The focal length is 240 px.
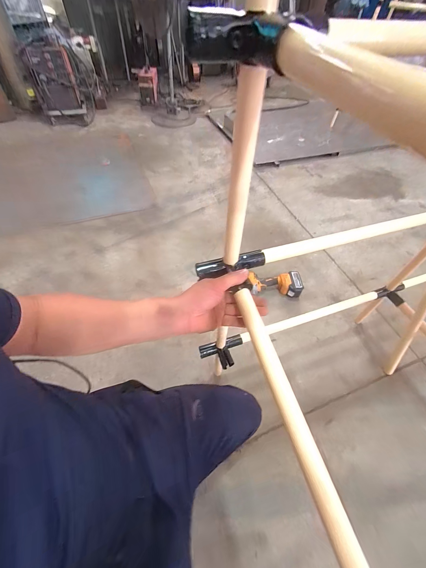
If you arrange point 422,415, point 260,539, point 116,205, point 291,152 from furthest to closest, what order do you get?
point 291,152, point 116,205, point 422,415, point 260,539

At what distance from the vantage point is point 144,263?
1.217 meters

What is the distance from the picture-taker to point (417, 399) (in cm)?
90.1

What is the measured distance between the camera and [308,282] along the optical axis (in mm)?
1187

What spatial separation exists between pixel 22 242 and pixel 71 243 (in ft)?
0.854

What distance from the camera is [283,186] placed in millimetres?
1789

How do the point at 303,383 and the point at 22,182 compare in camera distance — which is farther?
the point at 22,182

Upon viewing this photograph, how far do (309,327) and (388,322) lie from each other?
42.1 cm

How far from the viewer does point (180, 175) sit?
1715 mm

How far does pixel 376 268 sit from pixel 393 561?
114.3 centimetres

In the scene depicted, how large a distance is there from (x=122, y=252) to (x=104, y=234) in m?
0.214

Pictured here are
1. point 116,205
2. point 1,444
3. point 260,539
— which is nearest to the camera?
point 1,444

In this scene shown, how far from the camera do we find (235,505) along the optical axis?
0.665 m

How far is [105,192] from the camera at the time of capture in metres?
1.597

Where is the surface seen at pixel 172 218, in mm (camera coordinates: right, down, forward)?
(-243, -398, 1440)

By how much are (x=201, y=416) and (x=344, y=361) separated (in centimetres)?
68.8

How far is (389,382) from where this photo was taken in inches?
36.48

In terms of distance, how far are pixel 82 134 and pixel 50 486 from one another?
284.2 centimetres

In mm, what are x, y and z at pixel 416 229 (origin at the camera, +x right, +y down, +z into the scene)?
(1398, -376, 1637)

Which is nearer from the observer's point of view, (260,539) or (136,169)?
(260,539)

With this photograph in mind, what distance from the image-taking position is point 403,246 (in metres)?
1.495

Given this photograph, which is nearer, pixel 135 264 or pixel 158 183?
pixel 135 264

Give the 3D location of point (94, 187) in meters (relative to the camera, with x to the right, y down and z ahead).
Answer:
(-0.807, -0.660, 1.625)
